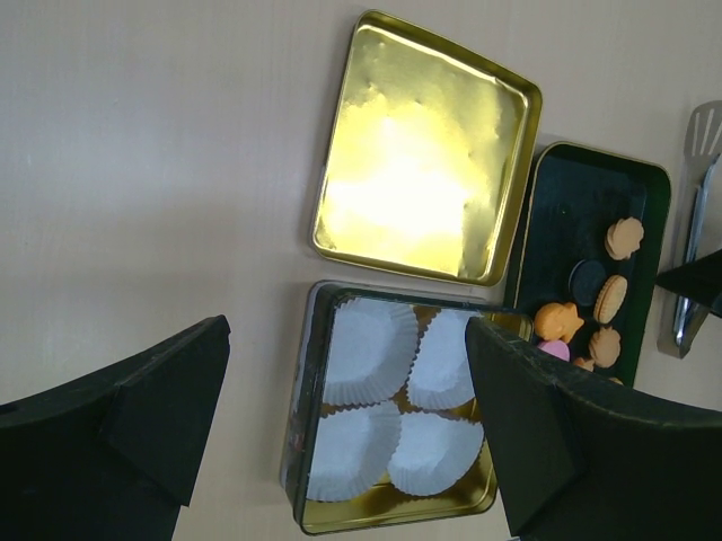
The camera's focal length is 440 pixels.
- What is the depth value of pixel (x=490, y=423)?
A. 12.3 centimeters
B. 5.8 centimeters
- A.
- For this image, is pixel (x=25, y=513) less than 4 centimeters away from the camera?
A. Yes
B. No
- B.
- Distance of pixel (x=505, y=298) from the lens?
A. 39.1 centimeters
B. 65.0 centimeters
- A.
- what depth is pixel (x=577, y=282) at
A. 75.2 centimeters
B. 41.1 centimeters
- B.
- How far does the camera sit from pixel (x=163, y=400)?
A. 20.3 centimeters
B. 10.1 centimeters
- B.
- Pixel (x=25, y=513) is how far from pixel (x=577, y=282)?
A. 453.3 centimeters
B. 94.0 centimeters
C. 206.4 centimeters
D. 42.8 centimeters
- D.
